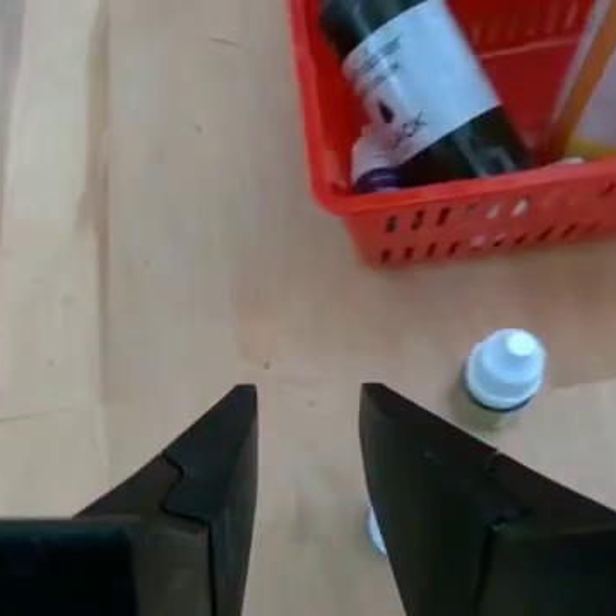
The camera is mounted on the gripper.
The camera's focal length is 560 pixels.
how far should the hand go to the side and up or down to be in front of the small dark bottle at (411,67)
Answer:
Right 3.6 centimeters; up 6.6 centimeters.
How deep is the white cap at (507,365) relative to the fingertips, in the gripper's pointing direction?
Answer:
Approx. 2.6 centimeters.
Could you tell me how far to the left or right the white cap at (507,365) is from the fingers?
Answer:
Right 5.1 centimeters.
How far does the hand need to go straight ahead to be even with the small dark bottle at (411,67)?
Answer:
Approx. 8.4 centimeters.
